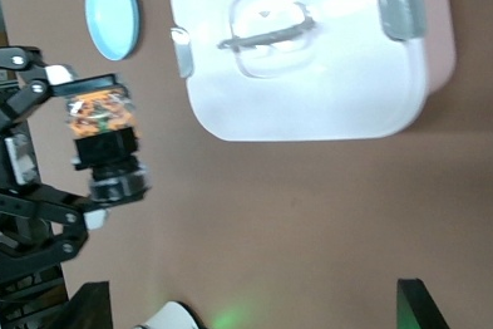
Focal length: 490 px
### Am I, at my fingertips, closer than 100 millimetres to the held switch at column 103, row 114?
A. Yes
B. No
B

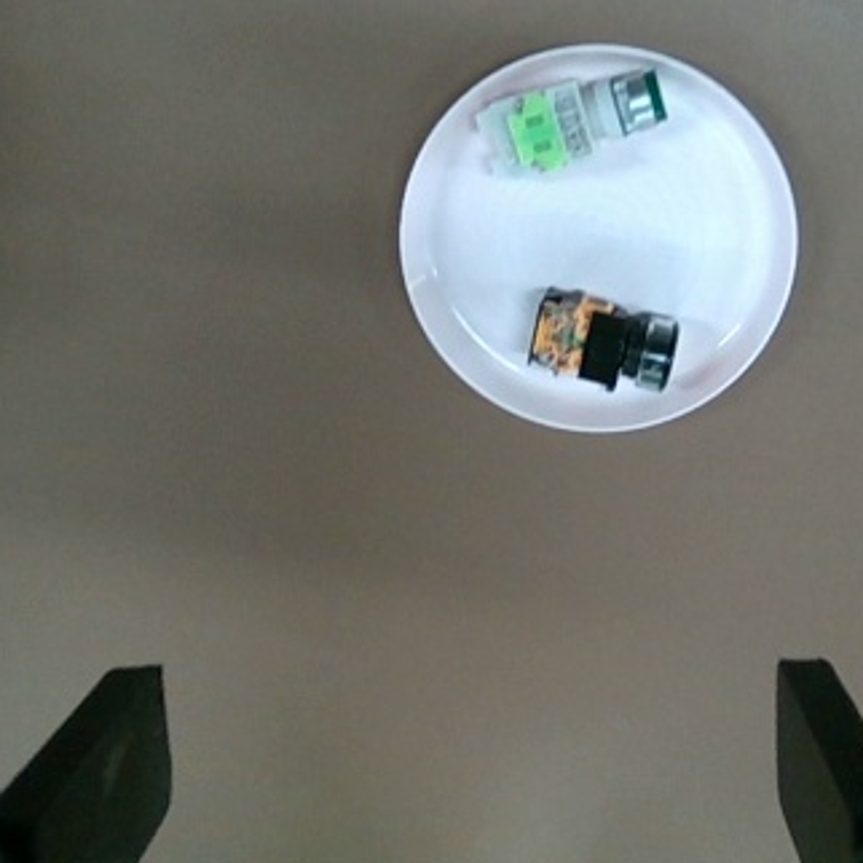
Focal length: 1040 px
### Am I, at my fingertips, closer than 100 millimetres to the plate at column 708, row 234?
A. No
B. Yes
A

